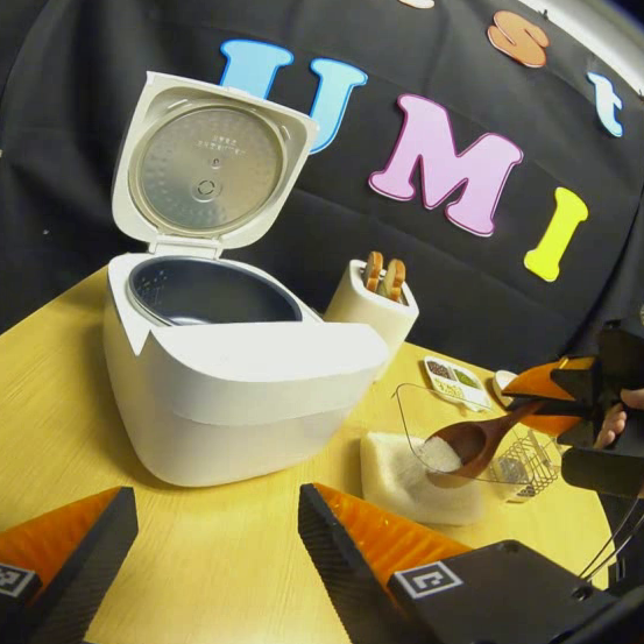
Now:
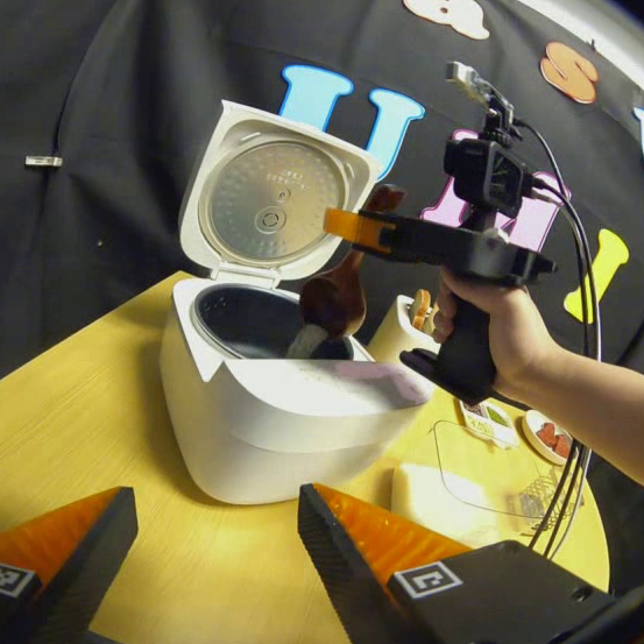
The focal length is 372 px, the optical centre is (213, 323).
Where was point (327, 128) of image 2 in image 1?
[267, 97]
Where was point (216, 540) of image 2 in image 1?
[174, 527]
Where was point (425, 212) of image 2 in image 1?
[374, 176]
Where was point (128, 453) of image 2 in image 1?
[76, 440]
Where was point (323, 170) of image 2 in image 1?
[258, 134]
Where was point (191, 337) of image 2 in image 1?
[124, 310]
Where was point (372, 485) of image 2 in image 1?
[338, 458]
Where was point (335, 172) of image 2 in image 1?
[271, 136]
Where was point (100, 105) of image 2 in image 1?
[38, 93]
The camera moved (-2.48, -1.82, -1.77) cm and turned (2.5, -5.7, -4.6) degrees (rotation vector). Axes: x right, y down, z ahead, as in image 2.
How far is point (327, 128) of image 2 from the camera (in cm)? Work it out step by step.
In image 1: (267, 97)
Lens distortion: too large to triangulate
Depth by eye ≈ 68.6 cm
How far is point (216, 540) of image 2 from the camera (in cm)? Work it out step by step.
In image 1: (174, 527)
Lens distortion: too large to triangulate
Depth by eye ≈ 30.3 cm
